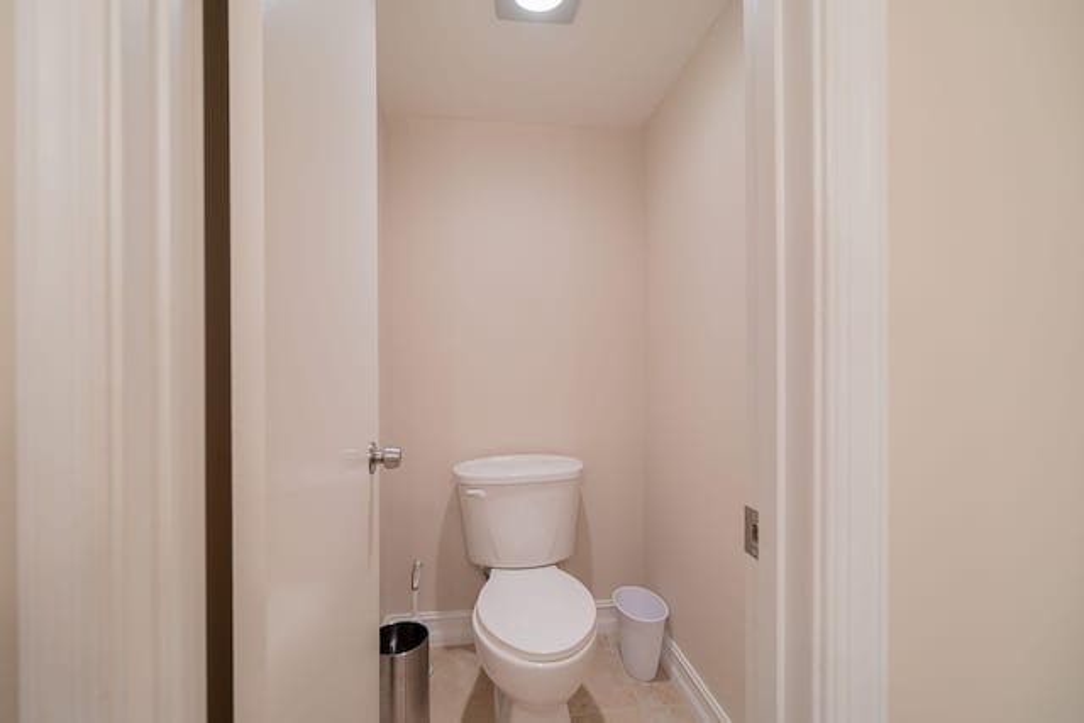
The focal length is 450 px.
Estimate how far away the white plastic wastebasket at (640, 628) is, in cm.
165.0
